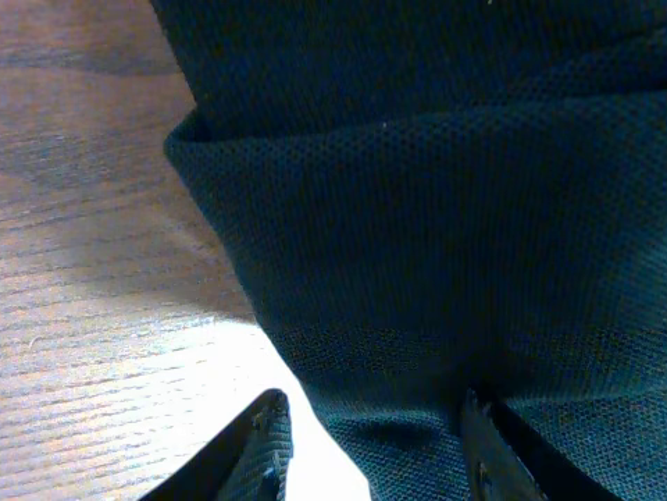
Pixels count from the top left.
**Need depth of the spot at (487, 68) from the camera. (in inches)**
3

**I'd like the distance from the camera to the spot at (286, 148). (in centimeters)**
8

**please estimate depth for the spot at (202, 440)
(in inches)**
5

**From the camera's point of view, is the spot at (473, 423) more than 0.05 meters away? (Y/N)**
Y

